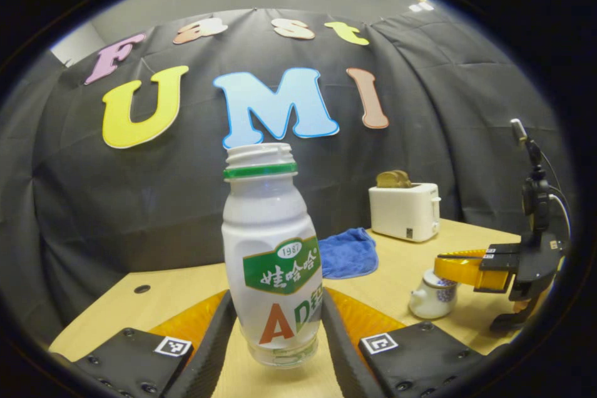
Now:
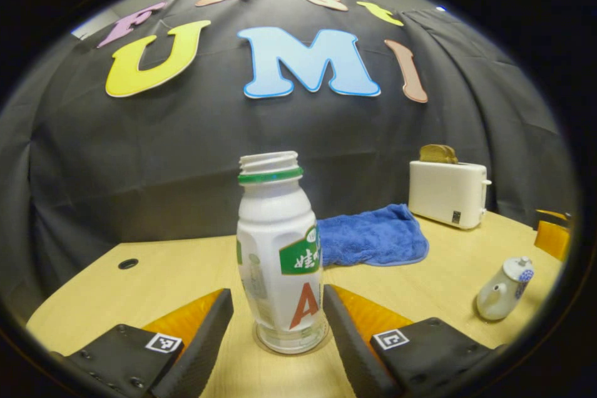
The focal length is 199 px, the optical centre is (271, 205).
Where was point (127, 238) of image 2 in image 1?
[136, 268]
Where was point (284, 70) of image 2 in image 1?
[254, 120]
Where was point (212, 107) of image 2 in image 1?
[198, 160]
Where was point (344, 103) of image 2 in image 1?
[307, 145]
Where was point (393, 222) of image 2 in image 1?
[351, 243]
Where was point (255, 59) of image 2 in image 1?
[230, 111]
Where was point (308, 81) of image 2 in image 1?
[275, 129]
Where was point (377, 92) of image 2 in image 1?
[336, 130]
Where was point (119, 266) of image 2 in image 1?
[134, 291]
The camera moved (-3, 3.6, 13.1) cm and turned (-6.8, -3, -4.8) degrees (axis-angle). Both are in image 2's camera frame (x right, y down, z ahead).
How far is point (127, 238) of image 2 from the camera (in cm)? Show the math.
Same point in image 1: (136, 268)
Lens distortion: too large to triangulate
Depth ~ 51.3 cm
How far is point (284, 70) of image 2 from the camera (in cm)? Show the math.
Same point in image 1: (254, 120)
Lens distortion: too large to triangulate
Depth ~ 43.1 cm
